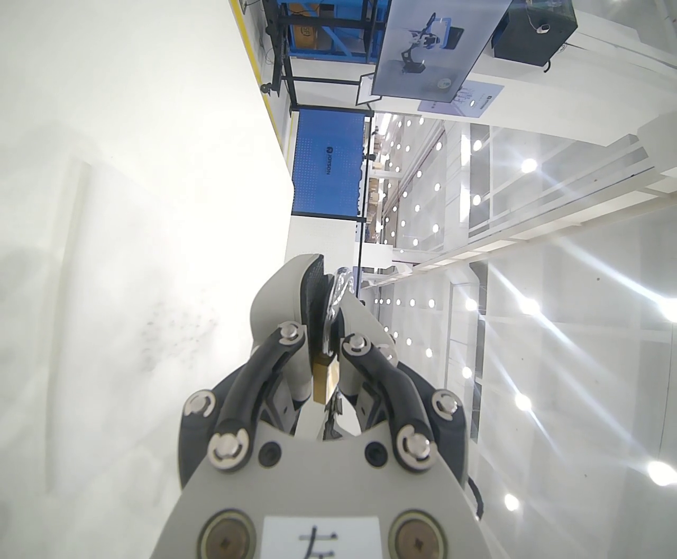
1. depth of the silver shackle @ (338,286)
I need it in feet. Answer in a sentence.
The depth at the silver shackle @ (338,286) is 0.4 feet.
2. Work out how far the silver shackle @ (338,286) is from the surface at (504,354). I need it in feet. Answer in a sentence.
Measured in 3D, the distance from the silver shackle @ (338,286) to the surface at (504,354) is 16.6 feet.
3. What is the depth value of the surface at (122,183)? I need it in feet. Answer in a sentence.
In camera coordinates, the surface at (122,183) has a depth of 0.5 feet.
4. How far into the scene is the surface at (523,325), counting from the camera? I need it in feet. Answer in a sentence.
The surface at (523,325) appears at a camera distance of 12.6 feet.
